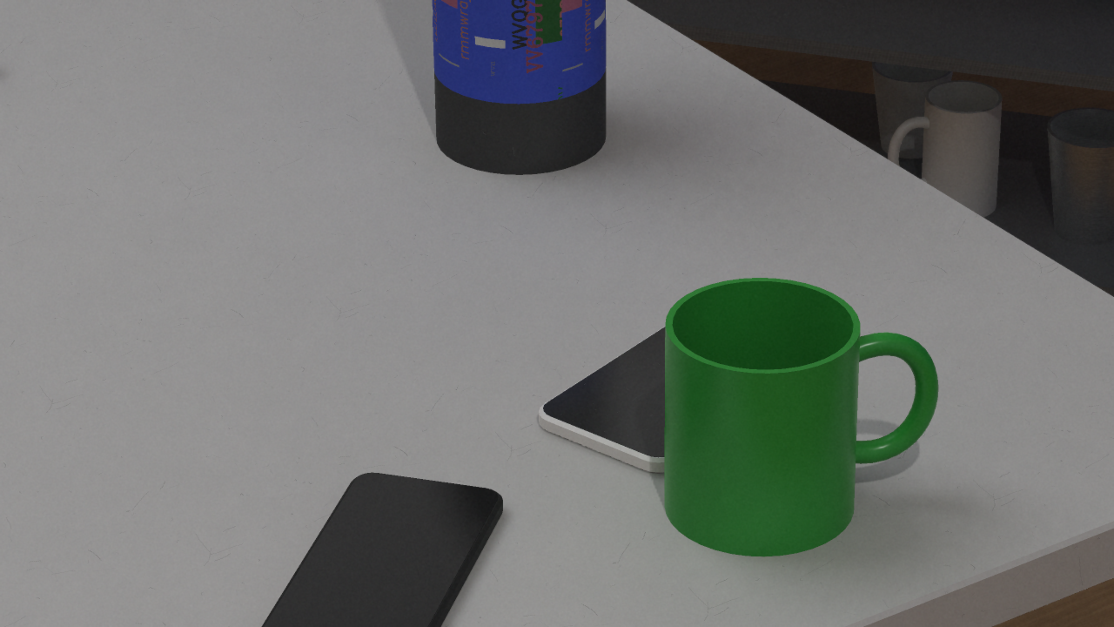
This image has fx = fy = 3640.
Q1. what is distance of the mug seen at (773, 426) to the camera
(Unit: m) Tell me briefly.
A1. Roughly 1.50 m.

Q2. Looking at the picture, what's the actual width of the mug seen at (773, 426)? (Unit: m) Tell me briefly.
A2. 0.12 m, roughly.

